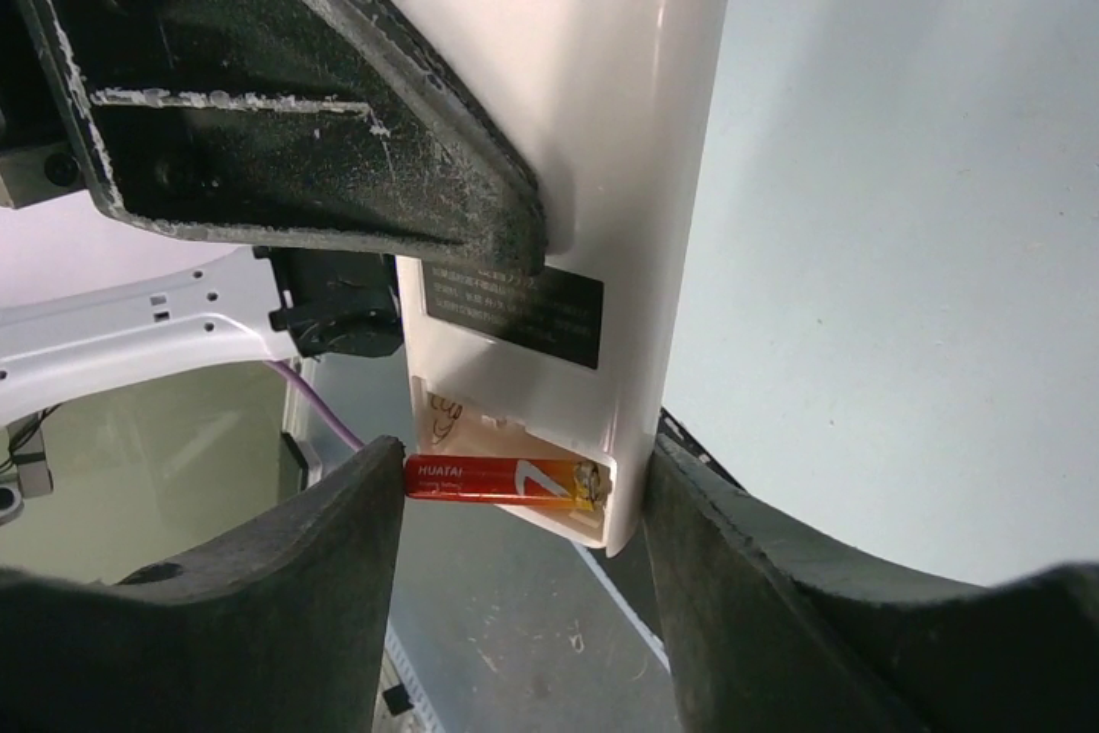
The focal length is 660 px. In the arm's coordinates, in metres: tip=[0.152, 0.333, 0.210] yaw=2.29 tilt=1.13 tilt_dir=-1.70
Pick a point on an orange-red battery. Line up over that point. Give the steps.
Orange-red battery: pixel (548, 484)
Spot straight below the gripper: (521, 444)
Gap right in the picture ≈ 0.015 m
Gap up in the picture ≈ -0.004 m
Picture right, in the arm's axes = (cos(yaw), sin(yaw)) = (cos(2.29), sin(2.29)) = (-0.659, 0.752)
Picture up, in the arm's axes = (-sin(yaw), cos(yaw)) = (-0.752, -0.659)
Move = gap right · picture right + gap up · picture up = 0.015 · (-0.659, 0.752) + (-0.004) · (-0.752, -0.659) = (-0.007, 0.014) m
Target = tip + move = (0.152, 0.333) + (-0.007, 0.014) = (0.145, 0.347) m
Distance to move = √((-0.007)² + 0.014²) = 0.016 m
Lined up to begin with (within 0.02 m)? 0.016 < 0.02, so yes
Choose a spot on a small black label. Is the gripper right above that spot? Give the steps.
Small black label: pixel (539, 312)
Spot straight below the gripper: (521, 444)
Gap right in the picture ≈ 0.030 m
Gap up in the picture ≈ 0.032 m
Picture right, in the arm's axes = (cos(yaw), sin(yaw)) = (cos(2.29), sin(2.29)) = (-0.659, 0.752)
Picture up, in the arm's axes = (-sin(yaw), cos(yaw)) = (-0.752, -0.659)
Move = gap right · picture right + gap up · picture up = 0.030 · (-0.659, 0.752) + 0.032 · (-0.752, -0.659) = (-0.044, 0.001) m
Target = tip + move = (0.152, 0.333) + (-0.044, 0.001) = (0.108, 0.334) m
Distance to move = √((-0.044)² + 0.001²) = 0.044 m
Lined up (within 0.02 m)? 0.044 ≥ 0.02, so no
